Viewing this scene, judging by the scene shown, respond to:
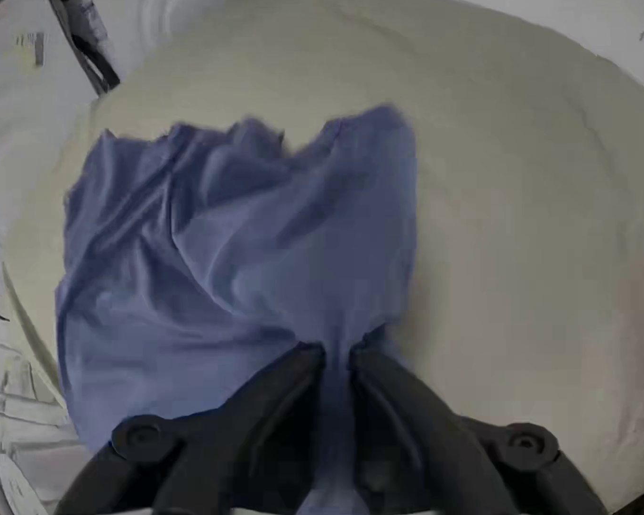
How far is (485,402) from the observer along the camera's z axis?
0.140 metres

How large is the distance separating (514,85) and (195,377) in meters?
0.475

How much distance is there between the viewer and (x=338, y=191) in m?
0.177

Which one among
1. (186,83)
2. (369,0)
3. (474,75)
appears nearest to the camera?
(474,75)

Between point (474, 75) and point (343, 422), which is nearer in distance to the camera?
point (343, 422)

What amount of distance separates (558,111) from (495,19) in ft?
1.497

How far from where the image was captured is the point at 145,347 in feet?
0.535

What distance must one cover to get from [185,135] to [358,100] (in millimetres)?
181

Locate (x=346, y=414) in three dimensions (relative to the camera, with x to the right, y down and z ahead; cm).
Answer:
(0.8, 6.0, 9.2)

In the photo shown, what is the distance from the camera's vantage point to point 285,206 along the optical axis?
17.1cm

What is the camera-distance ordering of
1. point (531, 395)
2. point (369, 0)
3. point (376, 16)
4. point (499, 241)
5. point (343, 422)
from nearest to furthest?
point (343, 422), point (531, 395), point (499, 241), point (376, 16), point (369, 0)

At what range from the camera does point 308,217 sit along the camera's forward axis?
0.169 metres

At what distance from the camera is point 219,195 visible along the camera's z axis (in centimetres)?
18.9

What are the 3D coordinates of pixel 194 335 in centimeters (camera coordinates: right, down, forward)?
(-8.4, 5.4, 16.3)

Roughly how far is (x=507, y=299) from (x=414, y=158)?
13.8cm

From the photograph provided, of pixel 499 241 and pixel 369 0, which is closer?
pixel 499 241

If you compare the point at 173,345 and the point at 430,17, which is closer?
the point at 173,345

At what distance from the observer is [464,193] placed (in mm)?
195

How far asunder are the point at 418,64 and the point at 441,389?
35.9cm

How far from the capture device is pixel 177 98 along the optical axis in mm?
292

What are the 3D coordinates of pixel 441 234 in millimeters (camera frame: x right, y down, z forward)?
(88, -16, 185)

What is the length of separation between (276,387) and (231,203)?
0.140 m

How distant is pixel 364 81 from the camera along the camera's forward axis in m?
0.260
